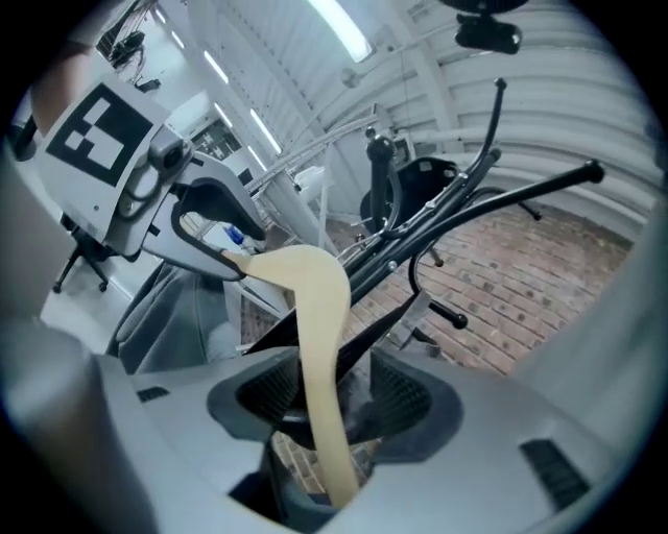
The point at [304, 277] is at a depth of 5.2in.
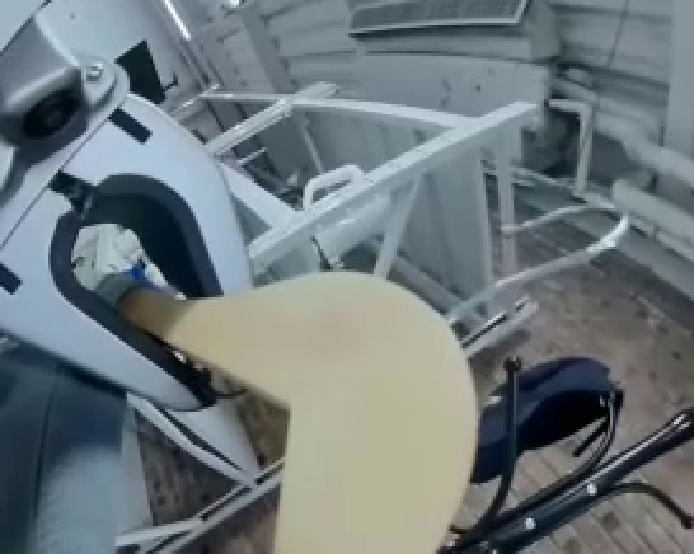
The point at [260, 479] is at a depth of 36.9in.
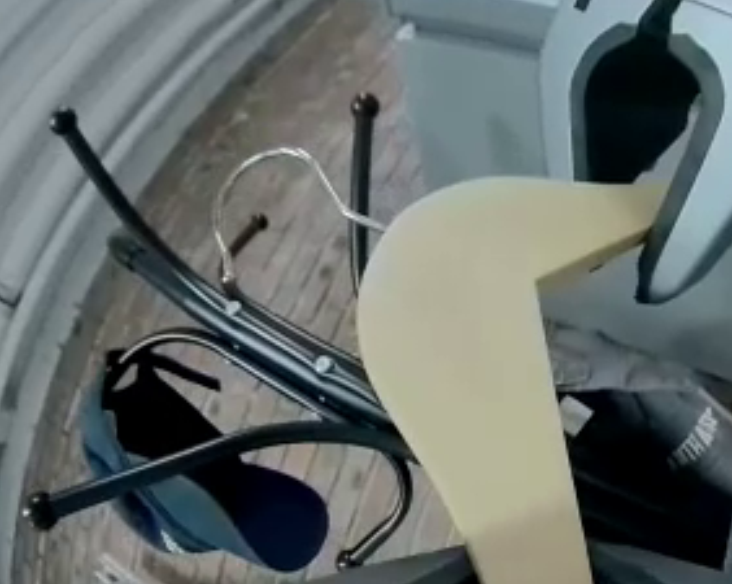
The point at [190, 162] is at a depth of 48.8in.
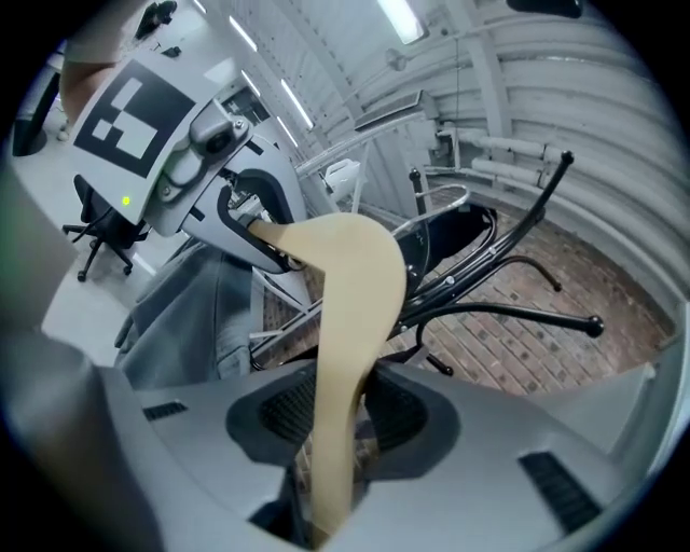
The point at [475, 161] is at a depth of 31.6in.
